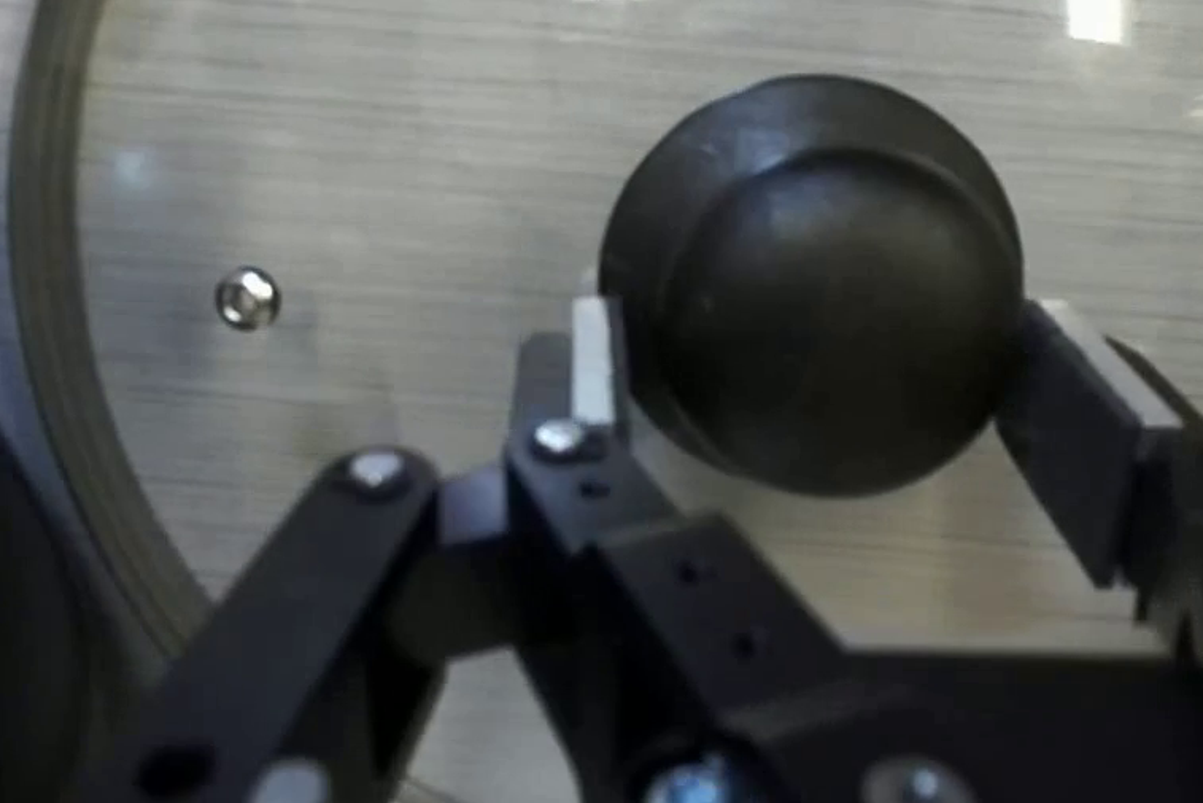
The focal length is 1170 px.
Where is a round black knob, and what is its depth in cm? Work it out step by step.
Pixel: (812, 244)
Endpoints: (605, 241), (1018, 324)
Size in pixels = √((1018 - 605)² + (324 - 241)²) = 421 px
Real size ≈ 5.6 cm
Distance from the camera = focal length · real size / size in pixels = 1170 · 5.6 / 421 = 15.6 cm
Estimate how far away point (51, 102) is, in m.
0.194
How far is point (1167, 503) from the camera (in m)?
0.119
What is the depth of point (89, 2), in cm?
19.2
